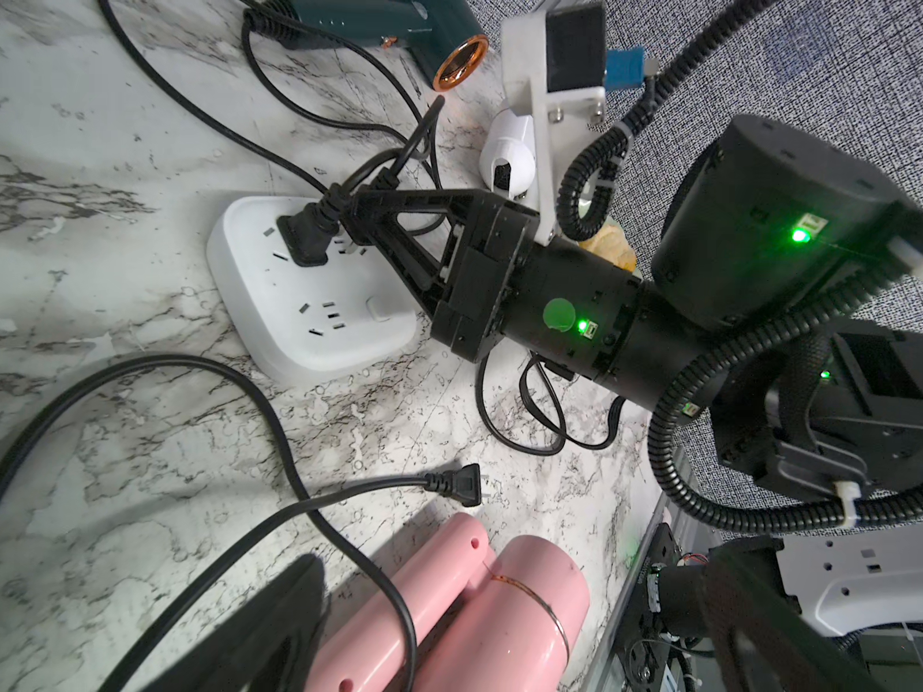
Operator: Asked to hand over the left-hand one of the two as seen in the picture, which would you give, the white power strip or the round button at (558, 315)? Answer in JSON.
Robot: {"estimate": "the white power strip"}
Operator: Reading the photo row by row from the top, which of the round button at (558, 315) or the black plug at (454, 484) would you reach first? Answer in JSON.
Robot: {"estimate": "the round button"}
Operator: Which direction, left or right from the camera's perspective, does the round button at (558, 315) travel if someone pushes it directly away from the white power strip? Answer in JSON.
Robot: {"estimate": "right"}
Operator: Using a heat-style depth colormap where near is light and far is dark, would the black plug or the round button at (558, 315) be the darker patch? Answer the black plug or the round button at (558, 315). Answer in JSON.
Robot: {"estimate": "the black plug"}
